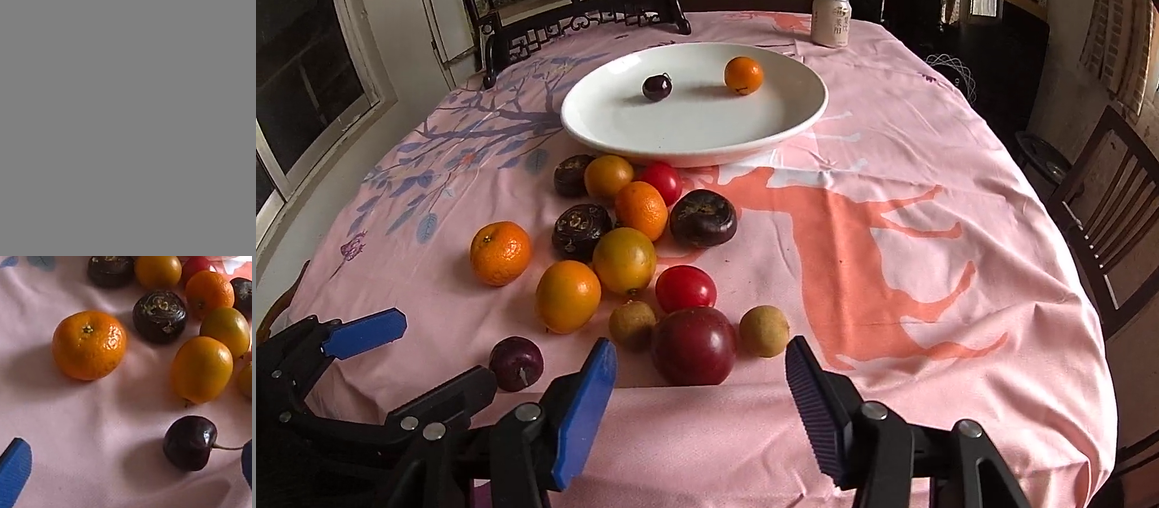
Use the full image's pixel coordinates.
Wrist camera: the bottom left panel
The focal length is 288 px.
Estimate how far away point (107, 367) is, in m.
0.166
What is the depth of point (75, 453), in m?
0.149
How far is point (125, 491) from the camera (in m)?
0.138
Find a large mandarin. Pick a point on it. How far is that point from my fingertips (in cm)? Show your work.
Where the fingertips would meet: at (134, 435), depth: about 13.1 cm
Large mandarin: at (88, 344), depth: about 15.9 cm
Forward = object depth - fingertip depth = 15.9 - 13.1 = 2.8 cm
Right of the fingertips: about -2.6 cm
Down from the fingertips: about -4.4 cm
Total distance = sqrt(forward^2 + right^2 + down^2) = sqrt(2.8^2 + (-2.6)^2 + (-4.4)^2) = 5.8 cm
